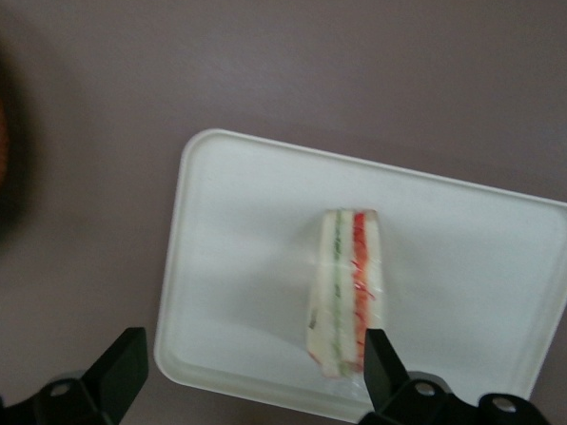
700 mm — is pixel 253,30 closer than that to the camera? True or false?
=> True.
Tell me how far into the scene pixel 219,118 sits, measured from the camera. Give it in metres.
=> 0.343 m.
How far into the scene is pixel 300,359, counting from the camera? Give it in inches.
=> 14.9 in.
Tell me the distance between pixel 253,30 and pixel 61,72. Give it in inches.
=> 7.3 in.
